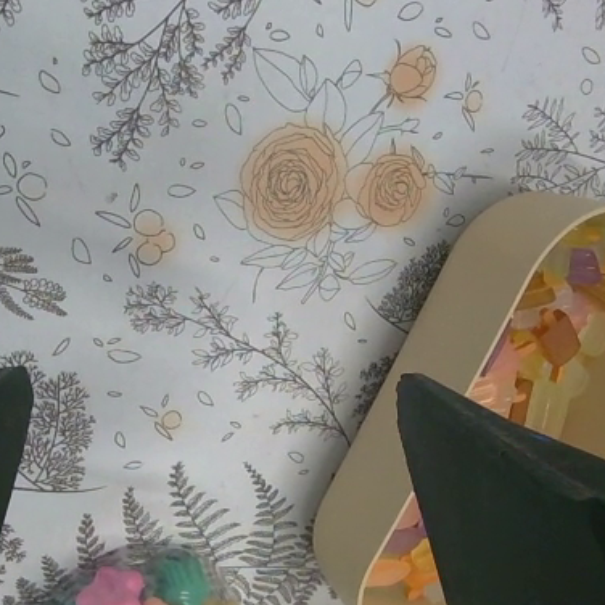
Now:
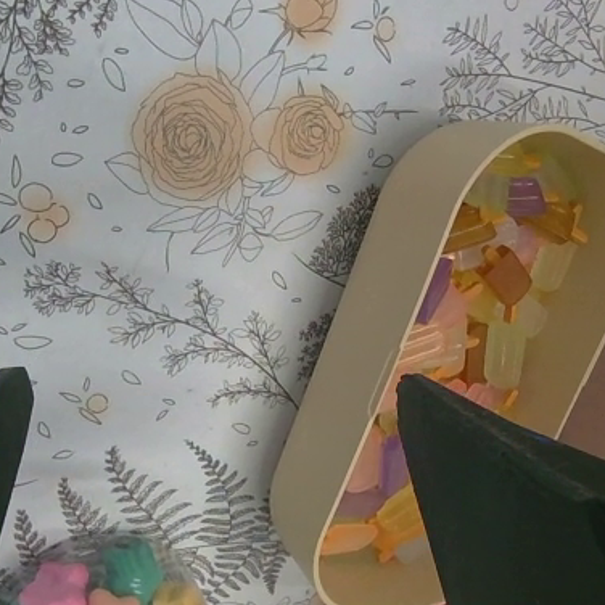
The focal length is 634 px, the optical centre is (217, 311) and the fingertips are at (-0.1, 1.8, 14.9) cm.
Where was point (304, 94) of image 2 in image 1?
[396, 152]
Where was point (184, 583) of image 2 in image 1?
[228, 600]
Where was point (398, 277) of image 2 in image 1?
[466, 330]
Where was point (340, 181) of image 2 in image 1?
[416, 234]
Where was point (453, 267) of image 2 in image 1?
[510, 325]
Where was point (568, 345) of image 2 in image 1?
out of view
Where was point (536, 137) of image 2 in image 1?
out of view
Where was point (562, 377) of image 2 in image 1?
[600, 437]
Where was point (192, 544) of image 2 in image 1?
[235, 564]
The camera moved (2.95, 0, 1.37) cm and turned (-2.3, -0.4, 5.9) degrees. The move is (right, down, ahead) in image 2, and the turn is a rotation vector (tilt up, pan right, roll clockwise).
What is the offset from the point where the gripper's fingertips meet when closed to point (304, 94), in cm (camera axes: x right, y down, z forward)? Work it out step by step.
Same point in image 1: (396, 152)
Lens distortion: small
Without the rotation = (396, 152) rotated by (2.3, 0.4, -5.9) degrees = (384, 106)
Parallax in x = 384 - 304 = 80 px
Pixels from centre = 384 - 217 = 167 px
Depth = (focal length * move right - pixels from centre * move ahead) / parallax = (634 * 2.95 - 167 * 1.37) / 80 = (1870.3 - 228.79) / 80 = 1641.51 / 80 = 20.5 cm
Right of the camera = (x - centre x) * depth / focal length = (304 - 217) * 20.5 / 634 = 2.8 cm
Down from the camera = (y - centre y) * depth / focal length = (94 - 311) * 20.5 / 634 = -7.0 cm
From the fingertips = (right, down, depth) - fingertips = (2.8, -7.0, 20.5) - (-0.1, 1.8, 14.9) = (2.9, -8.8, 5.6) cm
If I closed now, would that point be between the fingertips? no
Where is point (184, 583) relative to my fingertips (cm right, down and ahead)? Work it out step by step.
Same point in image 1: (228, 600)
Lens distortion: small
Without the rotation = (228, 600) rotated by (2.3, 0.4, -5.9) degrees = (260, 567)
Parallax in x = 260 - 184 = 76 px
Pixels from centre = 260 - 217 = 43 px
Depth = (focal length * move right - pixels from centre * move ahead) / parallax = (634 * 2.95 - 43 * 1.37) / 76 = (1870.3 - 58.91) / 76 = 1811.39 / 76 = 23.8 cm
Right of the camera = (x - centre x) * depth / focal length = (184 - 217) * 23.8 / 634 = -1.2 cm
Down from the camera = (y - centre y) * depth / focal length = (583 - 311) * 23.8 / 634 = 10.2 cm
From the fingertips = (right, down, depth) - fingertips = (-1.2, 10.2, 23.8) - (-0.1, 1.8, 14.9) = (-1.1, 8.4, 8.9) cm
If I closed now, would that point be between the fingertips? no
